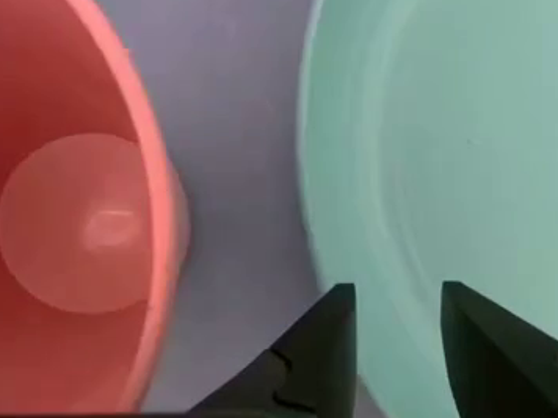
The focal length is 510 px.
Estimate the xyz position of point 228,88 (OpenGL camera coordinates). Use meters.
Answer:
(-0.015, 0.038, -0.162)

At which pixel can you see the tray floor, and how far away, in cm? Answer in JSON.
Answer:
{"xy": [232, 64], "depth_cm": 16.2}

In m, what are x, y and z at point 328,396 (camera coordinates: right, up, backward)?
(0.007, -0.025, -0.066)

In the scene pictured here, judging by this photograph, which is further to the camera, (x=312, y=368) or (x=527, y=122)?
(x=527, y=122)

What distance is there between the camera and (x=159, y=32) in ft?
0.53

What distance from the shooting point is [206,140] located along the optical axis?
161 millimetres

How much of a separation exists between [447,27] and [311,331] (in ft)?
0.41

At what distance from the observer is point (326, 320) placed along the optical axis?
0.278ft

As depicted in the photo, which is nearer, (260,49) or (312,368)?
(312,368)

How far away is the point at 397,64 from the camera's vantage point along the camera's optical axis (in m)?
0.16

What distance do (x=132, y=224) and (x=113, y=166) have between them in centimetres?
1.8

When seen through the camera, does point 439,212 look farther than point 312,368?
Yes

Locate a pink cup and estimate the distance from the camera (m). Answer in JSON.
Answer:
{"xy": [28, 205], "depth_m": 0.157}

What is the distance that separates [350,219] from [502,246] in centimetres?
5.3

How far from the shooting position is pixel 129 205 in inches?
6.25

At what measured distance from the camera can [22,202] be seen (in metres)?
0.16

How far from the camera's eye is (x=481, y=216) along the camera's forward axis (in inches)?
6.35

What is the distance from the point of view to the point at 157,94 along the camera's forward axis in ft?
0.53

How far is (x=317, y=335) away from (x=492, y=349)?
0.03m
